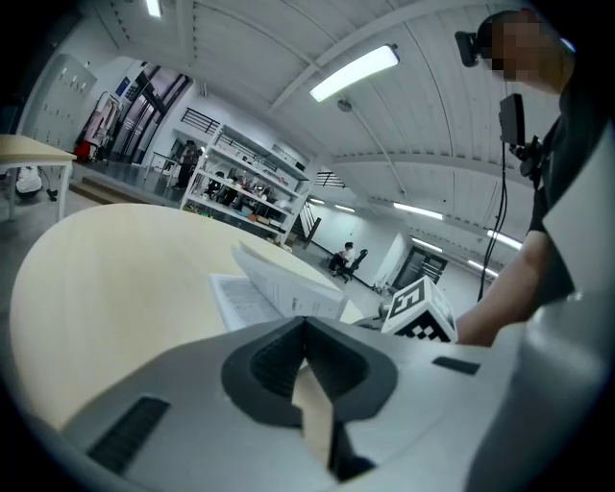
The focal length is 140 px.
Operator: Quick check: how far is the spot at pixel (189, 290) from the spot at pixel (416, 247)?
(A) 13.60 metres (B) 26.23 metres (C) 7.05 metres
Robot: C
Operator: how far is the spot at pixel (394, 263) from the spot at pixel (279, 231) in real life
(A) 1.11 metres (B) 2.32 metres (C) 4.85 metres (D) 0.53 metres
Robot: C
Operator: The spot at pixel (381, 275) vs the spot at pixel (189, 290), which is nearer the lens?
(A) the spot at pixel (189, 290) (B) the spot at pixel (381, 275)
Robot: A
